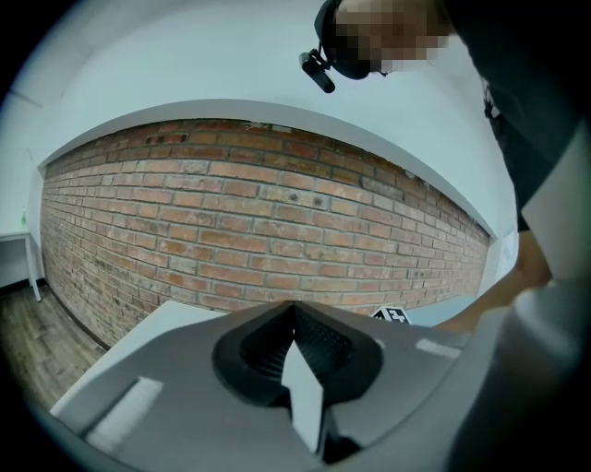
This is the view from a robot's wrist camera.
Comparing how far the spot at (298, 276) and the spot at (422, 242) are from the camera, the nearer is the spot at (298, 276).
The camera is separated from the spot at (369, 240) by twenty inches.
The distance from the spot at (220, 307) to the spot at (369, 240) is twenty-four inches.
The spot at (381, 215) is more remote from the camera than the spot at (197, 292) by three inches.
